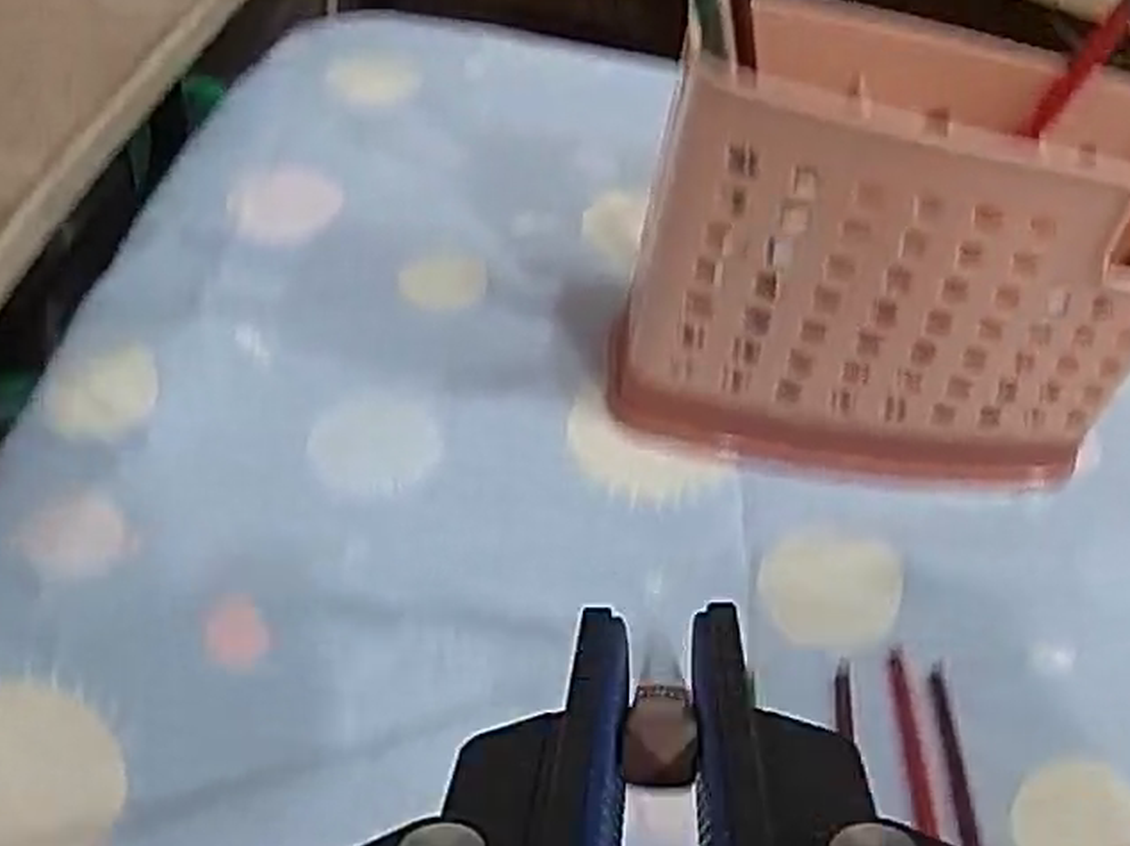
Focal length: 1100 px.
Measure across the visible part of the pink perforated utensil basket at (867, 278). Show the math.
True span: about 15.9 cm
Opposite edges: (860, 474), (969, 34)
Span in the image = sqrt((969 - 860)^2 + (474 - 34)^2) = 453 px
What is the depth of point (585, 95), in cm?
53.2
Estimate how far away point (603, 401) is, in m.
0.394
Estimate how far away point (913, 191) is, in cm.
30.8
